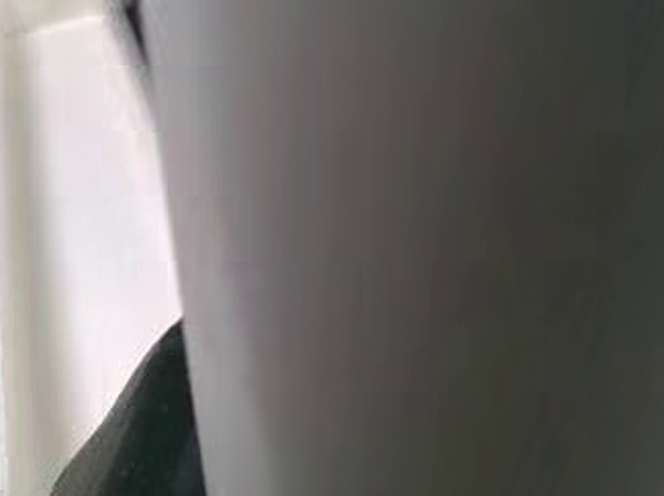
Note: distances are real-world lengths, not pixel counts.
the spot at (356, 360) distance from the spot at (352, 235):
0.9 centimeters
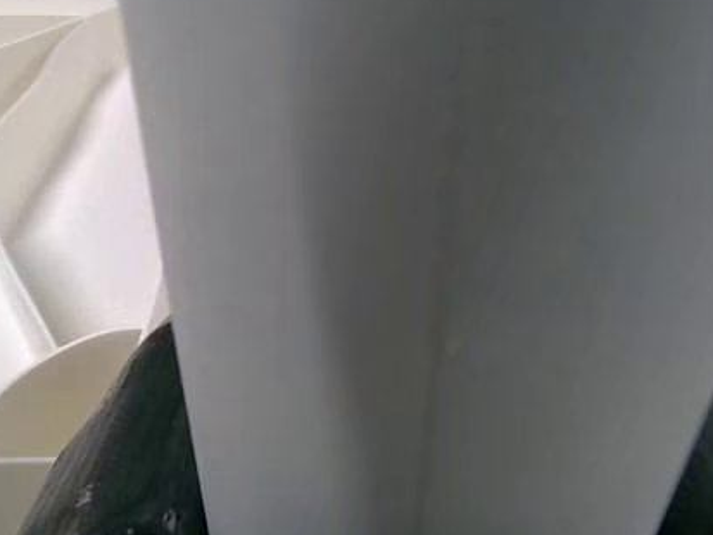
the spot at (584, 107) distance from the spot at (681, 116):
0.7 centimeters
